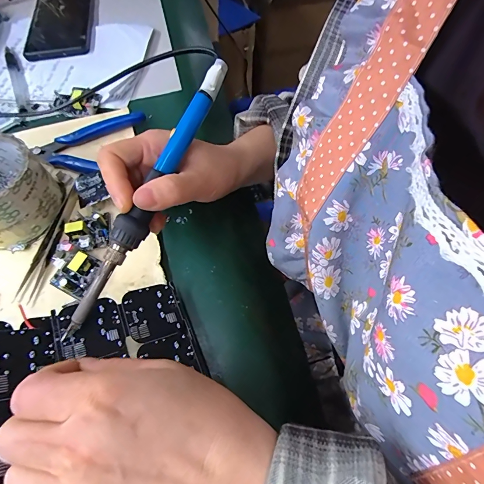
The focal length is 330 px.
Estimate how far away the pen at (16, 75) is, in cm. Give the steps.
Edge pixels: (10, 48), (26, 112)
Actual span across the view ≈ 7.7 cm
Apparent span = sqrt((26 - 10)^2 + (112 - 48)^2) = 66 px
Depth = focal length * actual span / apparent span = 330 * 7.7 / 66 = 38.5 cm
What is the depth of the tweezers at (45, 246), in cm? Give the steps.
Edge pixels: (71, 185), (20, 304)
Actual span across the view ≈ 11.1 cm
Apparent span = sqrt((71 - 20)^2 + (304 - 185)^2) = 129 px
Depth = focal length * actual span / apparent span = 330 * 11.1 / 129 = 28.4 cm
